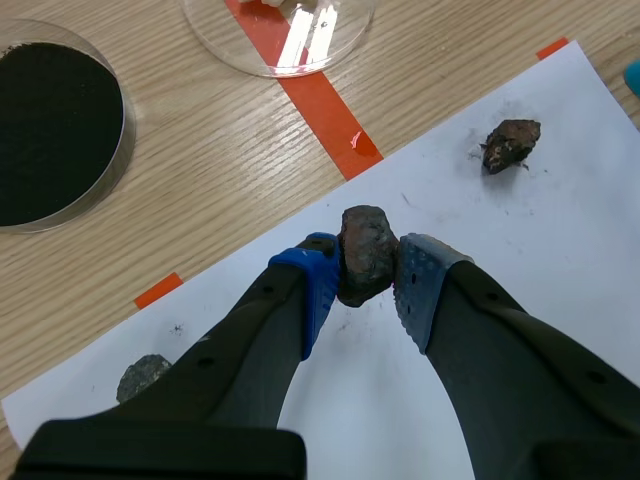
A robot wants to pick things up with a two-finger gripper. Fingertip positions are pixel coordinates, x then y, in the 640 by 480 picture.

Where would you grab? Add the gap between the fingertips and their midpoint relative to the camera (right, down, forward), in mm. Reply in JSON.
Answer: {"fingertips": [[472, 115], [529, 184]], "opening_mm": 40, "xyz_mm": [79, -44, 175]}

